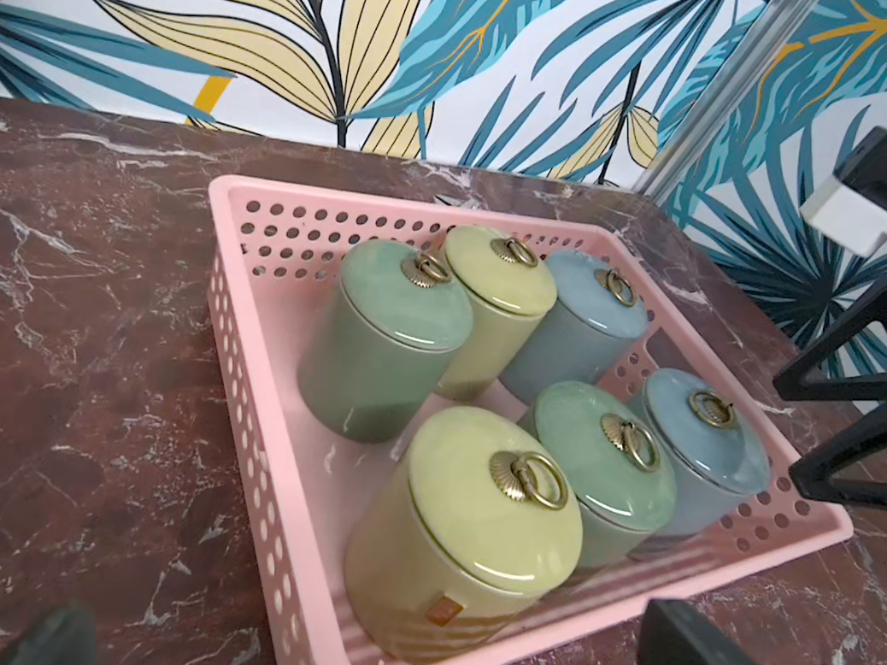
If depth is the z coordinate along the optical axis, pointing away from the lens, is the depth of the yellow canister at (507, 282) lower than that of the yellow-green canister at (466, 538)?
no
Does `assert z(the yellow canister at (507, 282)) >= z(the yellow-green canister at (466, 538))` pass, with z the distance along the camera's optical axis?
yes
